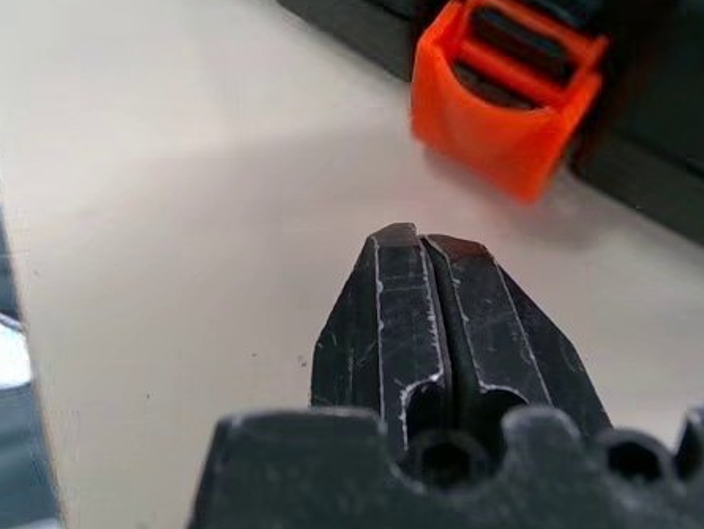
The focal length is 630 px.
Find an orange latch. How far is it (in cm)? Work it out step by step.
Pixel: (498, 111)
Opposite edges: (422, 37), (577, 126)
Apparent size = sqrt((577 - 422)^2 + (126 - 37)^2) = 179 px
Real size ≈ 2.8 cm
Distance from the camera = focal length * real size / apparent size = 630 * 2.8 / 179 = 9.9 cm
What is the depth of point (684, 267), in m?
0.120
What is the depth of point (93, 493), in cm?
11.1
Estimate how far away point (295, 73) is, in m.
0.144
